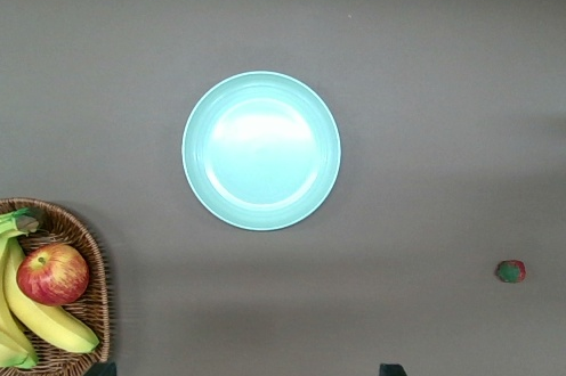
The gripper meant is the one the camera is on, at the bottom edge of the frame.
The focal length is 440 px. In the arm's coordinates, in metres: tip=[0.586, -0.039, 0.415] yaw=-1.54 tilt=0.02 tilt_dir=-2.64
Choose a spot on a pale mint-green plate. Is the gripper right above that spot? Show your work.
Pale mint-green plate: at (259, 138)
Spot straight below the gripper: (266, 221)
Offset right in the image ≈ -0.008 m
Offset up in the image ≈ 0.106 m
Image right, in the arm's axes = (cos(yaw), sin(yaw)) = (cos(-1.54), sin(-1.54)) = (0.031, -1.000)
Image up, in the arm's axes = (-sin(yaw), cos(yaw)) = (1.000, 0.031)
Move = offset right · image right + offset up · image up = -0.008 · (0.031, -1.000) + 0.106 · (1.000, 0.031) = (0.106, 0.011) m
Goal = tip + move = (0.586, -0.039) + (0.106, 0.011) = (0.692, -0.028) m
Length of the move = √(0.106² + 0.011²) = 0.107 m
Lined up (within 0.02 m)? 0.107 ≥ 0.02, so no
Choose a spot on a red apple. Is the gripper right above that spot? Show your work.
Red apple: at (54, 272)
Spot straight below the gripper: (266, 221)
Offset right in the image ≈ -0.250 m
Offset up in the image ≈ -0.048 m
Image right, in the arm's axes = (cos(yaw), sin(yaw)) = (cos(-1.54), sin(-1.54)) = (0.031, -1.000)
Image up, in the arm's axes = (-sin(yaw), cos(yaw)) = (1.000, 0.031)
Move = offset right · image right + offset up · image up = -0.250 · (0.031, -1.000) + (-0.048) · (1.000, 0.031) = (-0.056, 0.249) m
Goal = tip + move = (0.586, -0.039) + (-0.056, 0.249) = (0.530, 0.210) m
Length of the move = √((-0.056)² + 0.249²) = 0.255 m
Lined up (within 0.02 m)? 0.255 ≥ 0.02, so no
